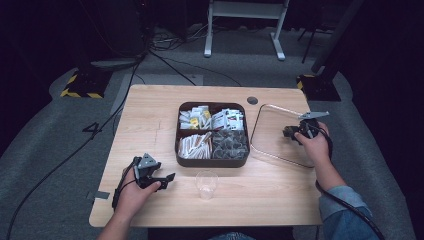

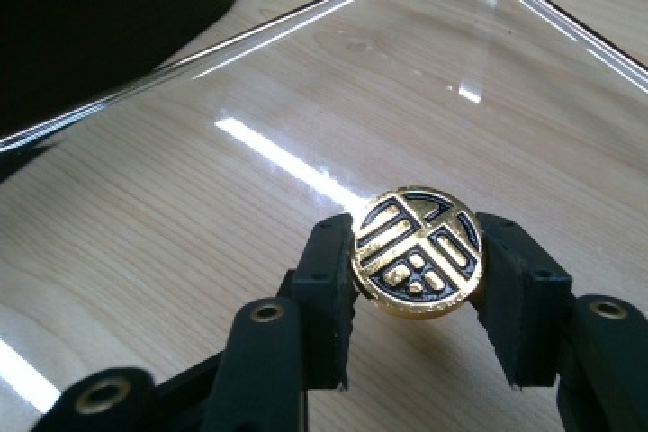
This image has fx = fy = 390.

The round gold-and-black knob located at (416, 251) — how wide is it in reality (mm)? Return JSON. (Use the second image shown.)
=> {"value_mm": 29}
